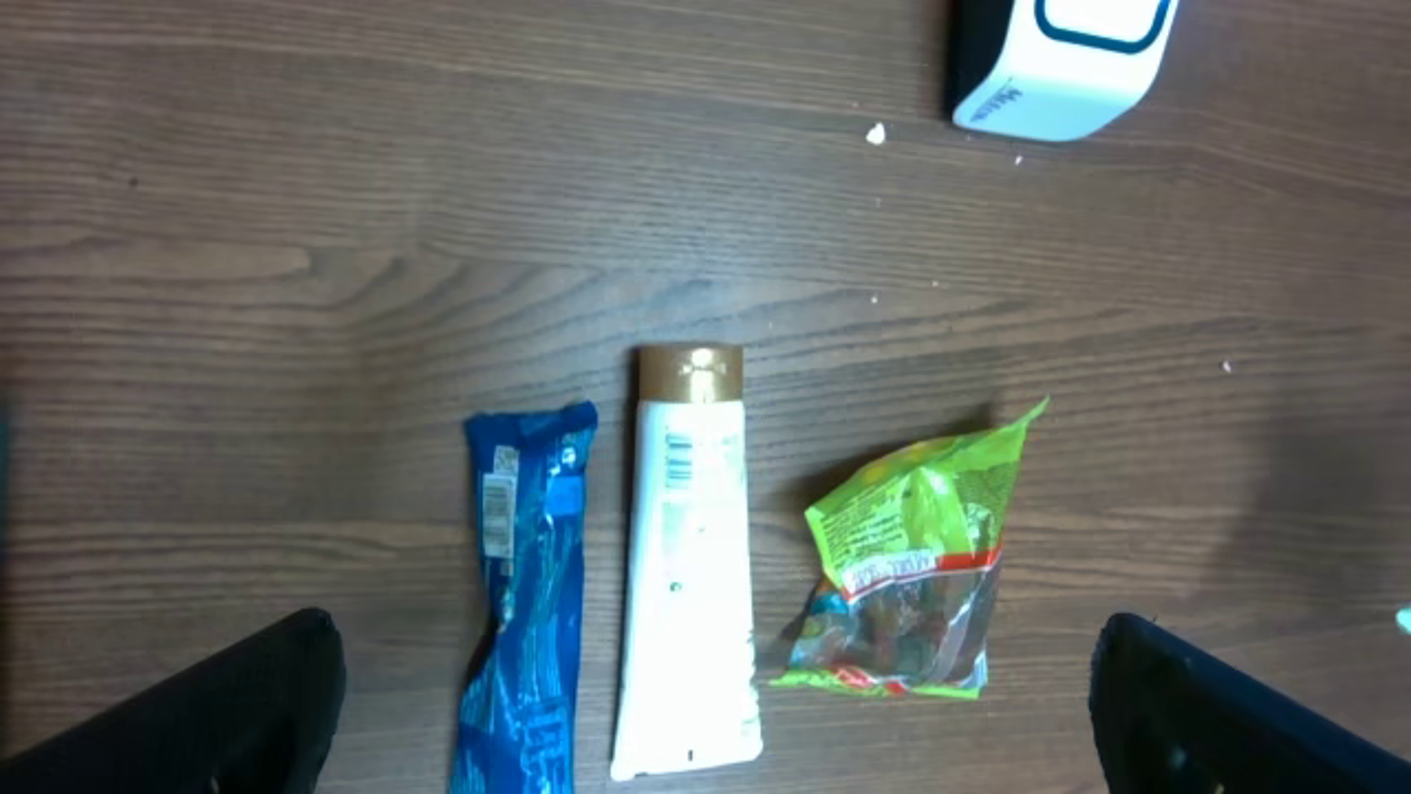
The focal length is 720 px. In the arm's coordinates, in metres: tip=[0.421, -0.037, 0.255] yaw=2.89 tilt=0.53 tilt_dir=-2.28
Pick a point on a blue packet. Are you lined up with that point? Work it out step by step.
Blue packet: pixel (525, 444)
Going straight down, the gripper lands at: (576, 479)
Gap right in the picture ≈ -0.022 m
Gap up in the picture ≈ 0.015 m
Picture right, in the arm's axes = (cos(yaw), sin(yaw)) = (cos(2.89), sin(2.89)) = (-0.969, 0.249)
Picture up, in the arm's axes = (-sin(yaw), cos(yaw)) = (-0.249, -0.969)
Move = gap right × picture right + gap up × picture up = -0.022 × (-0.969, 0.249) + 0.015 × (-0.249, -0.969) = (0.018, -0.020) m
Target = tip + move = (0.421, -0.037) + (0.018, -0.020) = (0.439, -0.057) m
Length of the move = √(0.018² + (-0.020)²) = 0.027 m
Lined up (within 0.02 m)? 0.027 ≥ 0.02, so no
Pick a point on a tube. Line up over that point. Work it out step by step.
Tube: pixel (688, 698)
Going straight down, the gripper lands at: (576, 479)
Gap right in the picture ≈ 0.056 m
Gap up in the picture ≈ -0.108 m
Picture right, in the arm's axes = (cos(yaw), sin(yaw)) = (cos(2.89), sin(2.89)) = (-0.969, 0.249)
Picture up, in the arm's axes = (-sin(yaw), cos(yaw)) = (-0.249, -0.969)
Move = gap right × picture right + gap up × picture up = 0.056 × (-0.969, 0.249) + (-0.108) × (-0.249, -0.969) = (-0.027, 0.119) m
Target = tip + move = (0.421, -0.037) + (-0.027, 0.119) = (0.394, 0.082) m
Length of the move = √((-0.027)² + 0.119²) = 0.122 m
Lined up before moving (within 0.02 m)? 0.122 ≥ 0.02, so no
